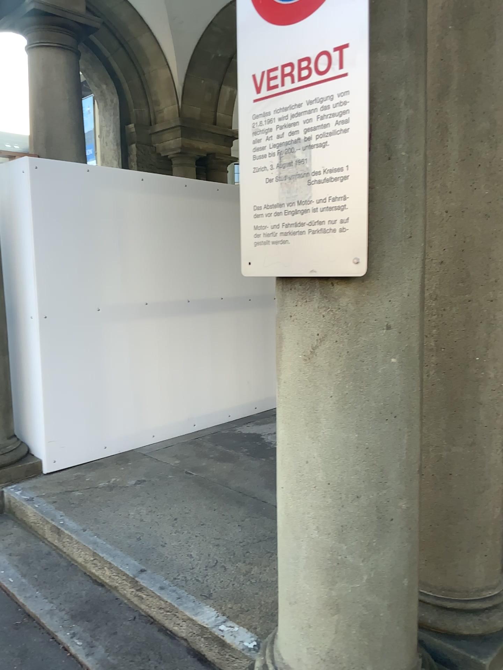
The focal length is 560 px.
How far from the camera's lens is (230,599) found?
2.36 meters

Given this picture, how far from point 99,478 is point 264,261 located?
265cm

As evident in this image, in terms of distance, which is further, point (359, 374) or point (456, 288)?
point (456, 288)

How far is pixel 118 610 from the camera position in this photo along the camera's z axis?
2.51m

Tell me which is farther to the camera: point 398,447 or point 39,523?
point 39,523

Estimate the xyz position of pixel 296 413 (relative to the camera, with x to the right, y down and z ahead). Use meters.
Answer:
(0.12, 0.23, 1.49)

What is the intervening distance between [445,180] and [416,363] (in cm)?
72

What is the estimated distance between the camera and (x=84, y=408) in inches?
156

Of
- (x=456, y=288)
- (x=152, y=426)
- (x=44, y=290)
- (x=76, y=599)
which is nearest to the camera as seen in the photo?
(x=456, y=288)

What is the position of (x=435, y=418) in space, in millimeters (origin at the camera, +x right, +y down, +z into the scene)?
(657, 325, 1979)

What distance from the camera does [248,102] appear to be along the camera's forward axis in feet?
4.88

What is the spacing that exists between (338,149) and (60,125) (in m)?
3.10

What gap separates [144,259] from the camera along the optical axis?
425cm

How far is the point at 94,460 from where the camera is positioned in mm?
4016

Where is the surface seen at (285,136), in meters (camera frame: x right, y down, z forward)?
(0.09, -0.48, 1.40)

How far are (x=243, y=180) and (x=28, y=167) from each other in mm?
2647

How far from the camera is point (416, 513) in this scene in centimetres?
198

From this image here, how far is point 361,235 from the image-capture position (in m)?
1.32

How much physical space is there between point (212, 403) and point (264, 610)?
2663mm

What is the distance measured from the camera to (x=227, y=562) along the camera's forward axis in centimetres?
263

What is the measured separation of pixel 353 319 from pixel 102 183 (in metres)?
3.04

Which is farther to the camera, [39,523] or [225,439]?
[225,439]

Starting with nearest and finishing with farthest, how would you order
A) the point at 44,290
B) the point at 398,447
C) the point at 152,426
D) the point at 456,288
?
the point at 398,447
the point at 456,288
the point at 44,290
the point at 152,426
